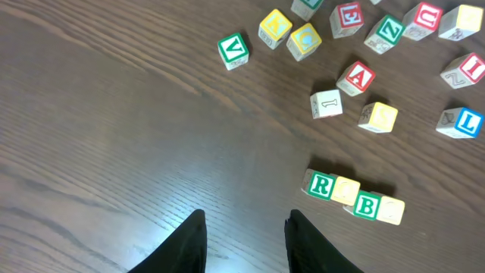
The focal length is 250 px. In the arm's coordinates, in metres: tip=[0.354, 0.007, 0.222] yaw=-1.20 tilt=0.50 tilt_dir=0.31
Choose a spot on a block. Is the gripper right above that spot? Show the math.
Block: at (275, 26)
Going straight down, the gripper lands at: (236, 170)
Gap right in the picture ≈ 0.045 m
Gap up in the picture ≈ 0.179 m
Picture right, in the arm's axes = (cos(yaw), sin(yaw)) = (cos(-1.20), sin(-1.20)) = (0.362, -0.932)
Picture up, in the arm's axes = (-sin(yaw), cos(yaw)) = (0.932, 0.362)
Move = gap right × picture right + gap up × picture up = 0.045 × (0.362, -0.932) + 0.179 × (0.932, 0.362) = (0.183, 0.023) m
New position = tip + move = (0.354, 0.007) + (0.183, 0.023) = (0.537, 0.030) m
Length of the move = √(0.183² + 0.023²) = 0.184 m
Lined up (within 0.02 m)? 0.184 ≥ 0.02, so no
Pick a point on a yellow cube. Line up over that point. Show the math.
Yellow cube: at (391, 207)
Going straight down, the gripper lands at: (236, 170)
Gap right in the picture ≈ 0.189 m
Gap up in the picture ≈ -0.040 m
Picture right, in the arm's axes = (cos(yaw), sin(yaw)) = (cos(-1.20), sin(-1.20)) = (0.362, -0.932)
Picture up, in the arm's axes = (-sin(yaw), cos(yaw)) = (0.932, 0.362)
Move = gap right × picture right + gap up × picture up = 0.189 × (0.362, -0.932) + (-0.040) × (0.932, 0.362) = (0.031, -0.191) m
New position = tip + move = (0.354, 0.007) + (0.031, -0.191) = (0.385, -0.184) m
Length of the move = √(0.031² + (-0.191)²) = 0.193 m
Lined up to begin with (within 0.02 m)? 0.193 ≥ 0.02, so no
